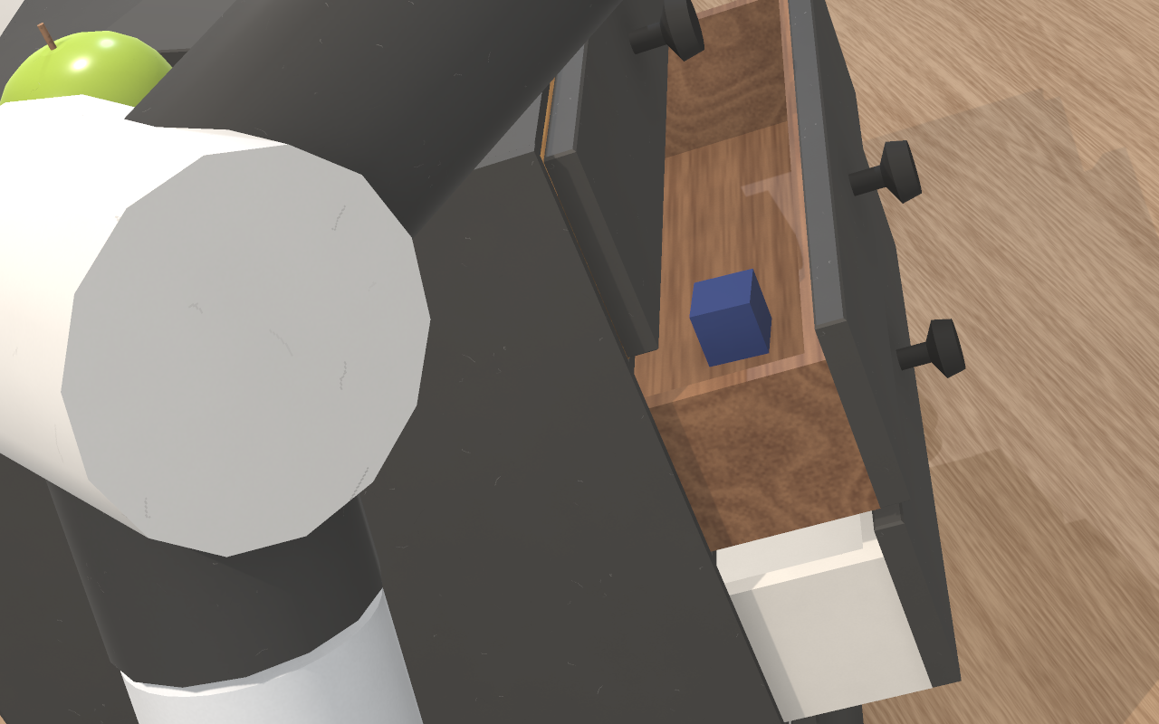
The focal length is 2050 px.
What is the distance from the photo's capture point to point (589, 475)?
0.769m

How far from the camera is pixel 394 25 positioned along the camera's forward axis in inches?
15.92

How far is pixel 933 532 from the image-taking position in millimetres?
884

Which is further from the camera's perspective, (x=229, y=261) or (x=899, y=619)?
(x=899, y=619)

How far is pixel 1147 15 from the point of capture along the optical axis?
1433 millimetres

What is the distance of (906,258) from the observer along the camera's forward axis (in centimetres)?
129.2

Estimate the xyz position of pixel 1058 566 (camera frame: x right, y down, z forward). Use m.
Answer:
(0.237, 0.101, 1.015)

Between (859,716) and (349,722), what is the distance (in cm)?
57.1

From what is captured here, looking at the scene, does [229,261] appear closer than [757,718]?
Yes

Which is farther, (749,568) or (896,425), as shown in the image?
(749,568)

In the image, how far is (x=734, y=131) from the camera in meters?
1.066

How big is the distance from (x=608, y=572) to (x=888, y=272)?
296 mm

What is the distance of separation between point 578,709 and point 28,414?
488 mm

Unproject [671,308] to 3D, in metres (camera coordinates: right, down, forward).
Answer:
(0.043, -0.025, 0.952)

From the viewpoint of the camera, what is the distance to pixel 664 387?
0.900 m

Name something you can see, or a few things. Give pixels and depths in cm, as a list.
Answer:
- block (731, 318): 88.3 cm

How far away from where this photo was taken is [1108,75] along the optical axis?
138.6 centimetres

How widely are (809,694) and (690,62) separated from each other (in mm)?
356
